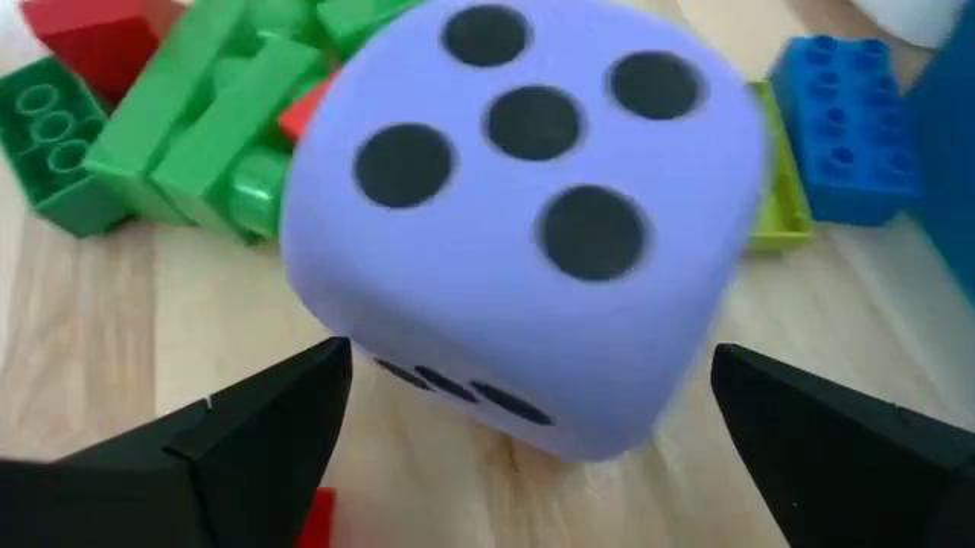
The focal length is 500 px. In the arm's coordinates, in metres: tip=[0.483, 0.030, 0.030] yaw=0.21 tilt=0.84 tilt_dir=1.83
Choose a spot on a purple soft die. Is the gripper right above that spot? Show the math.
Purple soft die: pixel (517, 213)
Where the gripper would land: (535, 360)
Error right in the image ≈ -0.004 m
Error up in the image ≈ 0.010 m
Image right, in the arm's axes = (cos(yaw), sin(yaw)) = (cos(0.21), sin(0.21)) = (0.978, 0.208)
Image up, in the arm's axes = (-sin(yaw), cos(yaw)) = (-0.208, 0.978)
Move = error right * image right + error up * image up = -0.004 * (0.978, 0.208) + 0.010 * (-0.208, 0.978) = (-0.006, 0.009) m
Goal = tip + move = (0.483, 0.030) + (-0.006, 0.009) = (0.477, 0.039) m
Length of the move = sqrt((-0.006)^2 + 0.009^2) = 0.011 m
Lined up (within 0.02 m)? 0.011 < 0.02, so yes
